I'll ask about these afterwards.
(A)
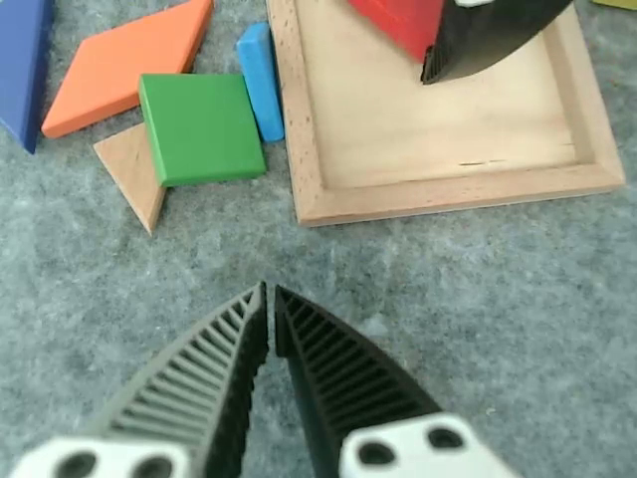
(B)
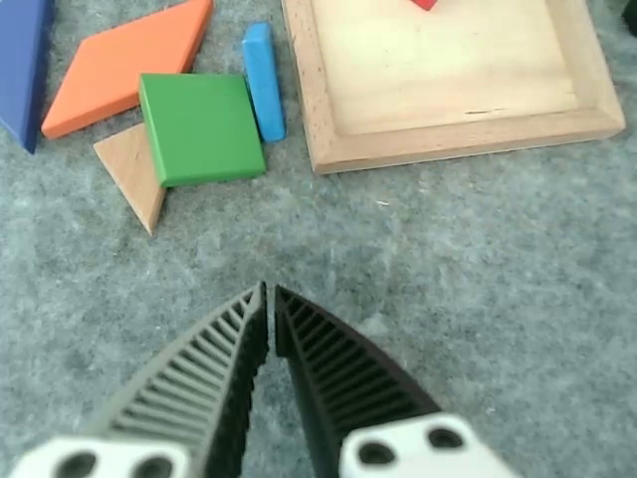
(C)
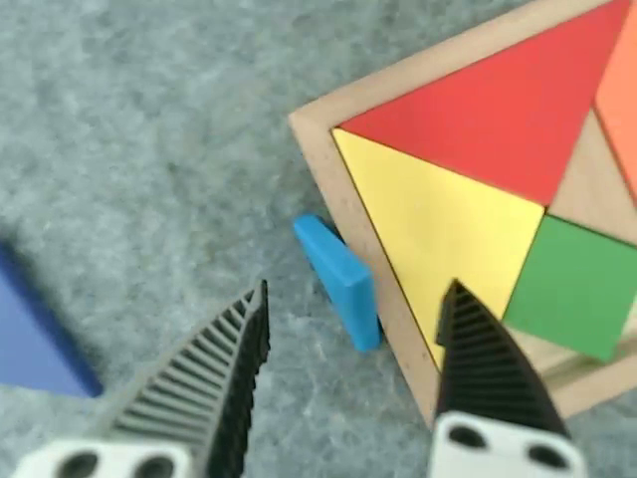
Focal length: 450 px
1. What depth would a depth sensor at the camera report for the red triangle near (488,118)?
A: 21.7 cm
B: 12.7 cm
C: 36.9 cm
B
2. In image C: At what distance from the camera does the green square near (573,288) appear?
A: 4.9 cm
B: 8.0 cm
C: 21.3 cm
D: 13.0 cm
D
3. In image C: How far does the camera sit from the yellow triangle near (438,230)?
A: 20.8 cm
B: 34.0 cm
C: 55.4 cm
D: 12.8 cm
D
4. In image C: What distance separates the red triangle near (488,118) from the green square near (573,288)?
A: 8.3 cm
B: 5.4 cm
B
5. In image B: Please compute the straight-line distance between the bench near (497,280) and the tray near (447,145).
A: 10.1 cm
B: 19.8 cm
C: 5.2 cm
C
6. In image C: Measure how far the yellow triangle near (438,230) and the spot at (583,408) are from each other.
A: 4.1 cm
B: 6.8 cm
B
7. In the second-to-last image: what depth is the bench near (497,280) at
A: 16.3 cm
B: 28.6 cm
A
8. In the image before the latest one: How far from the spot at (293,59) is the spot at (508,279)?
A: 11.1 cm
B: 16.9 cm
A
